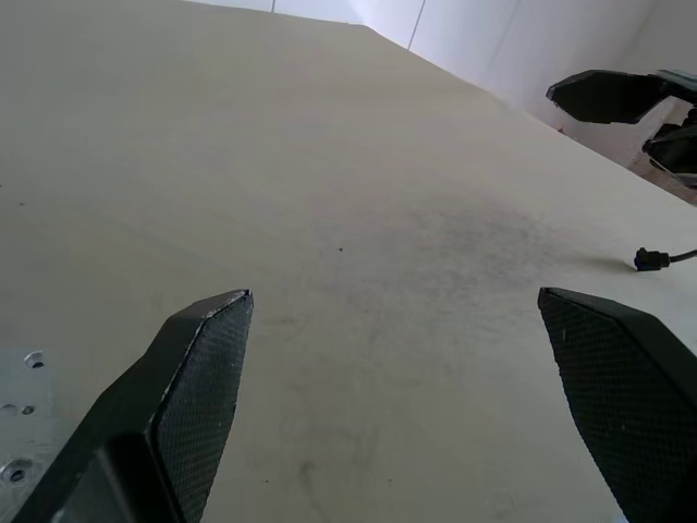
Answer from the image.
Q: Give me the range from the camera to the surface at <181, 478>.
A: 2.6in
Q: In this picture, how far from the camera is the surface at <649, 455>?
A: 2.6in
Q: What's the as-the-crow-flies distance from the surface at <405, 393> to the surface at <181, 478>?
A: 6.0in
Q: From the camera's point of view, which is nearer: the surface at <631, 494> or the surface at <298, 415>?
A: the surface at <631, 494>
Q: The surface at <631, 494> is how far from the surface at <673, 149>?
A: 6.8in
